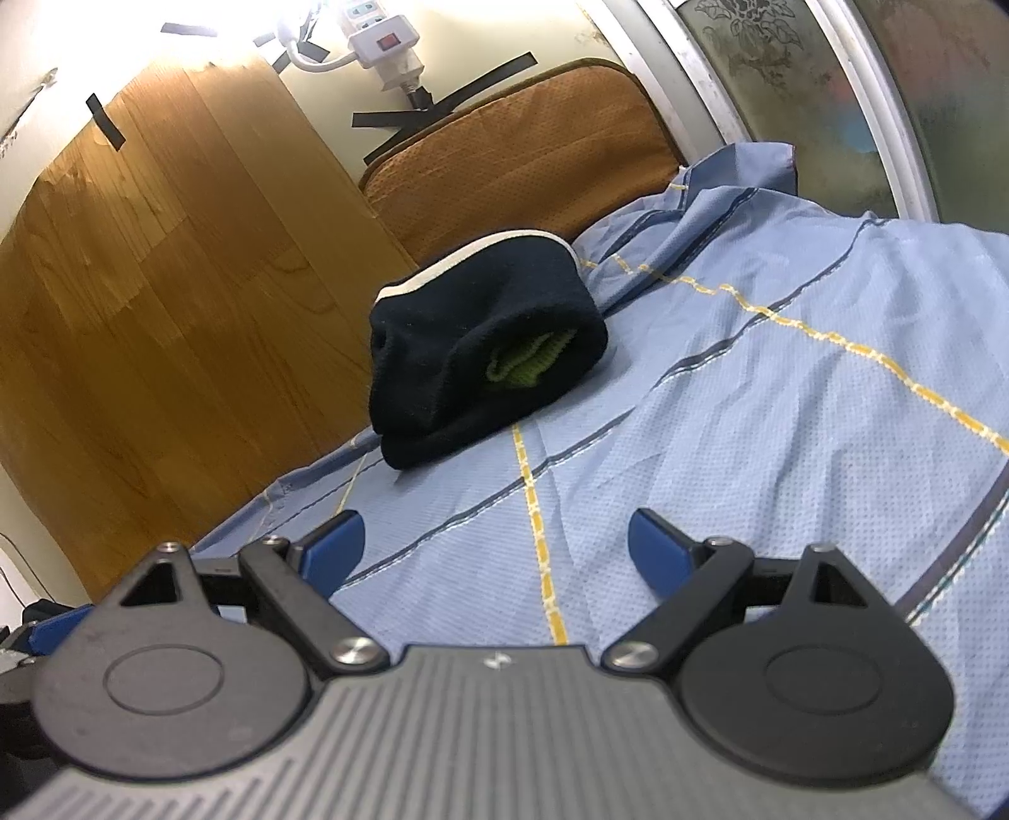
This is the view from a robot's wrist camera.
estimated depth of the white power strip (inches): 14.0
the white power strip at (x=381, y=35) / the dark navy folded garment at (x=485, y=352) distance (inches): 14.3
the dark navy folded garment_width (inches): 6.2
depth at the dark navy folded garment (inches): 11.5
